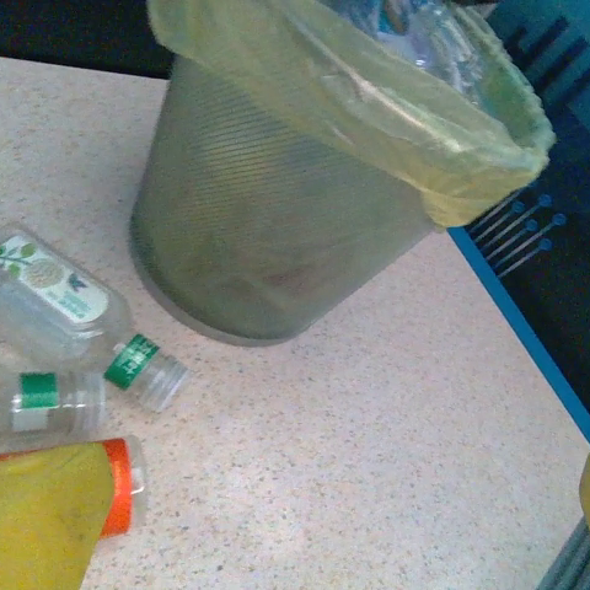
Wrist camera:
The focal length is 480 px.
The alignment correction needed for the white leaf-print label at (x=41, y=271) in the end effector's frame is 20 centimetres to the left and 6 centimetres down.
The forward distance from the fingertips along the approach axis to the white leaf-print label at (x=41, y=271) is 22 centimetres.
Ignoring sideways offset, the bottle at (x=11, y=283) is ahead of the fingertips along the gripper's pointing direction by 20 centimetres.
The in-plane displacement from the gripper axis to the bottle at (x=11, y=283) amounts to 22 centimetres to the left and 6 centimetres down.
